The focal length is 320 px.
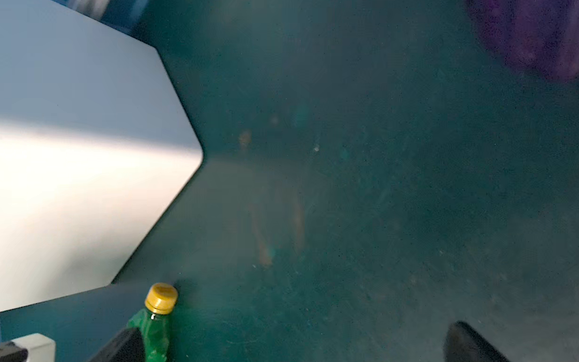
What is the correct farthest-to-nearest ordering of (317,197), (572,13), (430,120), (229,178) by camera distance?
(229,178) → (317,197) → (430,120) → (572,13)

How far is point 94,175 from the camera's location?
27.2 cm

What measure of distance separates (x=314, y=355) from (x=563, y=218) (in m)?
0.18

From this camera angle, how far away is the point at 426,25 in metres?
0.21

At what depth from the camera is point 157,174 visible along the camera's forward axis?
0.32 m

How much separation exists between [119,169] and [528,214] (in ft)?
1.01

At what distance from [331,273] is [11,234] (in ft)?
0.89

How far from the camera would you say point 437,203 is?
0.21 m

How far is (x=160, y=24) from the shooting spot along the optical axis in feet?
1.36

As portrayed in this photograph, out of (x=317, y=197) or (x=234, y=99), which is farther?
(x=234, y=99)

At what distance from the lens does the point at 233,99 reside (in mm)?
324

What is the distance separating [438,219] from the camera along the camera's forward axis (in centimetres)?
20.5

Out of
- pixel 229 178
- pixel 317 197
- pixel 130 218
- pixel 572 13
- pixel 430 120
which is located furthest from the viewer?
pixel 130 218

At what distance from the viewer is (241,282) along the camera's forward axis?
0.30m

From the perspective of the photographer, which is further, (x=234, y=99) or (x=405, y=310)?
(x=234, y=99)

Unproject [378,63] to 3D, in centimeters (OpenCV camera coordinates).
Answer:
(6.6, -8.3, 23.3)

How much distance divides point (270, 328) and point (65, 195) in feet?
0.68

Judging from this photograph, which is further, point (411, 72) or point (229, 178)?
point (229, 178)

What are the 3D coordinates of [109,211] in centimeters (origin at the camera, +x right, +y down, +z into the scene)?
(-18.3, 2.8, 31.9)

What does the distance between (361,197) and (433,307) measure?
8.0 cm

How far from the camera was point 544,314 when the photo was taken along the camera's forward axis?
0.569 feet

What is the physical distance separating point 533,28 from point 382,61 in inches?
4.29

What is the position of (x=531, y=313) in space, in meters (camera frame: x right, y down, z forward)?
(0.130, 0.067, 0.177)
